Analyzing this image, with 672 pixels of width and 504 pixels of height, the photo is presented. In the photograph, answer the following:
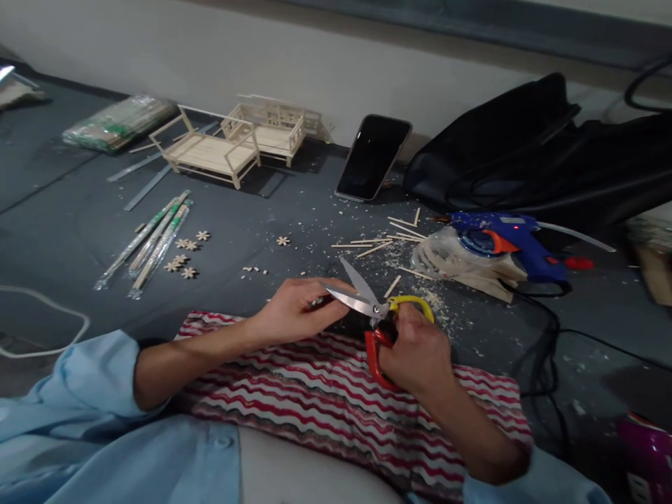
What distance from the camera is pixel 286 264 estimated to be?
1.116 feet

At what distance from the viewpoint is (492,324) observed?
1.154 ft

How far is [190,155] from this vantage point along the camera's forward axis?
0.366 meters

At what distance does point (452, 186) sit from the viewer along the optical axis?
38.7 cm

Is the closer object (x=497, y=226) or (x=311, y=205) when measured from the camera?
(x=497, y=226)

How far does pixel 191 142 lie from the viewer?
382 millimetres

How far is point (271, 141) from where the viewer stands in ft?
1.368

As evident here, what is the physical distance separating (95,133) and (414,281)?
26.37 inches

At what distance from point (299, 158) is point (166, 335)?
0.469 meters

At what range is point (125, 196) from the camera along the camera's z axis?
35.5 centimetres

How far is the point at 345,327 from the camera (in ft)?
1.009

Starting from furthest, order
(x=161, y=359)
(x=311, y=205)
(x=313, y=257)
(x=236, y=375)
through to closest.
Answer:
(x=311, y=205), (x=313, y=257), (x=236, y=375), (x=161, y=359)

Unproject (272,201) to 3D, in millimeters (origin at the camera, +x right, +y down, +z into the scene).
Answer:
(-119, -124, 399)

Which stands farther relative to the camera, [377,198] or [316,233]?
[377,198]

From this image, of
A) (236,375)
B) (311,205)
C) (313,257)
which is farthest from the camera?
(311,205)

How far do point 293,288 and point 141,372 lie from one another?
7.07 inches

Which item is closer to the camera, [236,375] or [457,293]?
[236,375]

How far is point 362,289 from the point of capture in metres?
0.247

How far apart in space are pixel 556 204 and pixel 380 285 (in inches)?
11.64

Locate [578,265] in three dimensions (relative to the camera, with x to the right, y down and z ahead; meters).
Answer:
(0.418, 0.031, 0.432)

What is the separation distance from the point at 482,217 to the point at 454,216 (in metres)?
0.031

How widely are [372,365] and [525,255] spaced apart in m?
0.221

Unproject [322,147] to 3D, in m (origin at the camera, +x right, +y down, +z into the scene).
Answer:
(-0.032, -0.307, 0.489)
